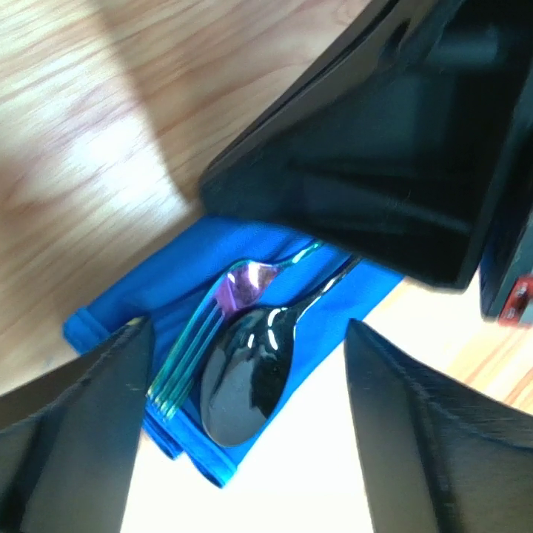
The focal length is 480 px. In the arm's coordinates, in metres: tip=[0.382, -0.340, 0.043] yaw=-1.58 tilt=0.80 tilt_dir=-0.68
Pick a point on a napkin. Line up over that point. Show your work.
Napkin: pixel (160, 291)
Spot straight below the gripper: (232, 321)
Gap right in the image ≈ -0.020 m
Gap up in the image ≈ 0.011 m
Image right, in the arm's axes = (cos(yaw), sin(yaw)) = (cos(-1.58), sin(-1.58)) = (-0.009, -1.000)
Image up, in the arm's axes = (-sin(yaw), cos(yaw)) = (1.000, -0.009)
Move = gap right · image right + gap up · image up = -0.020 · (-0.009, -1.000) + 0.011 · (1.000, -0.009) = (0.011, 0.020) m
New position = tip + move = (0.382, -0.340) + (0.011, 0.020) = (0.393, -0.320) m
Length of the move = √(0.011² + 0.020²) = 0.023 m
Lined up before moving (within 0.02 m)? 0.023 ≥ 0.02, so no
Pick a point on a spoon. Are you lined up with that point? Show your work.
Spoon: pixel (246, 372)
Spot straight below the gripper: (232, 321)
Gap right in the image ≈ 0.003 m
Gap up in the image ≈ -0.017 m
Image right, in the arm's axes = (cos(yaw), sin(yaw)) = (cos(-1.58), sin(-1.58)) = (-0.009, -1.000)
Image up, in the arm's axes = (-sin(yaw), cos(yaw)) = (1.000, -0.009)
Move = gap right · image right + gap up · image up = 0.003 · (-0.009, -1.000) + (-0.017) · (1.000, -0.009) = (-0.017, -0.003) m
New position = tip + move = (0.382, -0.340) + (-0.017, -0.003) = (0.365, -0.343) m
Length of the move = √((-0.017)² + (-0.003)²) = 0.017 m
Lined up (within 0.02 m)? 0.017 < 0.02, so yes
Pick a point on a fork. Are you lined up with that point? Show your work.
Fork: pixel (239, 287)
Spot straight below the gripper: (232, 321)
Gap right in the image ≈ 0.006 m
Gap up in the image ≈ 0.010 m
Image right, in the arm's axes = (cos(yaw), sin(yaw)) = (cos(-1.58), sin(-1.58)) = (-0.009, -1.000)
Image up, in the arm's axes = (-sin(yaw), cos(yaw)) = (1.000, -0.009)
Move = gap right · image right + gap up · image up = 0.006 · (-0.009, -1.000) + 0.010 · (1.000, -0.009) = (0.010, -0.006) m
New position = tip + move = (0.382, -0.340) + (0.010, -0.006) = (0.392, -0.346) m
Length of the move = √(0.010² + (-0.006)²) = 0.012 m
Lined up (within 0.02 m)? 0.012 < 0.02, so yes
